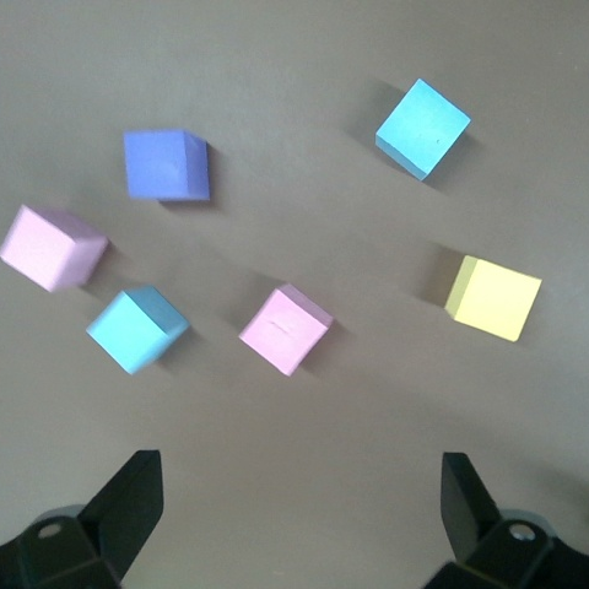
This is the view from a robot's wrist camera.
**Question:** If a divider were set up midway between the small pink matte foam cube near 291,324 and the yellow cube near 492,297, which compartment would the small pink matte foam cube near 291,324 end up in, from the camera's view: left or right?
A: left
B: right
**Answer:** A

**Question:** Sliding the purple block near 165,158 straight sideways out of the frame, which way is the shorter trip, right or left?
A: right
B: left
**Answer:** B

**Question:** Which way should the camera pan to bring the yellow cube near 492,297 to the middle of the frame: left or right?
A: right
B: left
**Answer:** A

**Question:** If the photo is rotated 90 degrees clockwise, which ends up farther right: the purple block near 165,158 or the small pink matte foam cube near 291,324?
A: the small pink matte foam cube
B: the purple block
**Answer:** B

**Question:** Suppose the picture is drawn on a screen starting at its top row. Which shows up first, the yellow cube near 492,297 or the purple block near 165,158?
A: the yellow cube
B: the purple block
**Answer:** B

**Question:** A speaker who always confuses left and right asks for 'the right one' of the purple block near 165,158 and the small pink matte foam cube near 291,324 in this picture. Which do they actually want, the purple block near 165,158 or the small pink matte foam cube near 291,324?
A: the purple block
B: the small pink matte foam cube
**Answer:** A

